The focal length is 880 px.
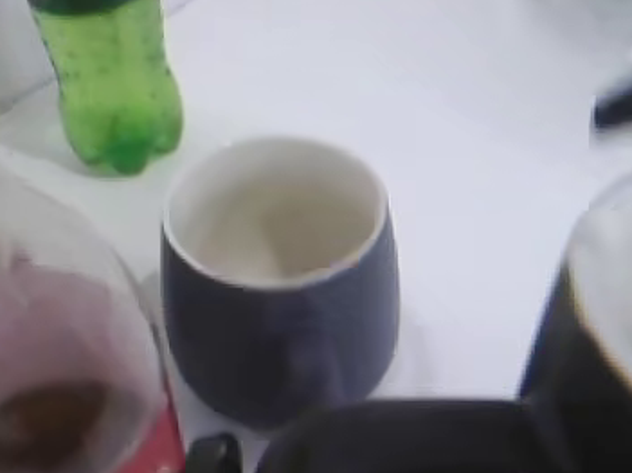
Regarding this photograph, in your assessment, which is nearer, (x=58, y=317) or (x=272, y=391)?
(x=58, y=317)

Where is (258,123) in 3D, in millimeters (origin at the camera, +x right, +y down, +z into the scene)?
(-30, -60, 466)

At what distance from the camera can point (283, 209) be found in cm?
32.2

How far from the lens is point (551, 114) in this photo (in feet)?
1.514

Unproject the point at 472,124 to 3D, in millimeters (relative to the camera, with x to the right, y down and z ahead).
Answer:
(78, -56, 458)

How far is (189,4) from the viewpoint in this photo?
22.06 inches

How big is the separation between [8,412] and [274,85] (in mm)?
366

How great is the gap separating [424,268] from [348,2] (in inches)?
8.93

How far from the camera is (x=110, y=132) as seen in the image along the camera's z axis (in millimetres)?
424

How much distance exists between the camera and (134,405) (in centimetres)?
15.5

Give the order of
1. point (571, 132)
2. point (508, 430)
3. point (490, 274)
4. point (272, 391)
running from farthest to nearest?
1. point (571, 132)
2. point (490, 274)
3. point (272, 391)
4. point (508, 430)

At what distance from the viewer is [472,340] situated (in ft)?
1.172

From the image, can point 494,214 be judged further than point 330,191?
Yes

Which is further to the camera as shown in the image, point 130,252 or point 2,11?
point 2,11

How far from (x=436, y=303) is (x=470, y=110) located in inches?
5.32

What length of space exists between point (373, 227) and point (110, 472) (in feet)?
0.510

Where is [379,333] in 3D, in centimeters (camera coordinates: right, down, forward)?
(2.1, 3.2, 29.4)

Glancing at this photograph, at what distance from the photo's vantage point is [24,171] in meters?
0.449

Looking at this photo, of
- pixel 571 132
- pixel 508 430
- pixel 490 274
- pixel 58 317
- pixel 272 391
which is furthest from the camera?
pixel 571 132

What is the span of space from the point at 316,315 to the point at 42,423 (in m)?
0.132

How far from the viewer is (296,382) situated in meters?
0.284

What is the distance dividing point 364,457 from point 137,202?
1.159ft

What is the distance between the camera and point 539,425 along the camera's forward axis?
0.089 meters
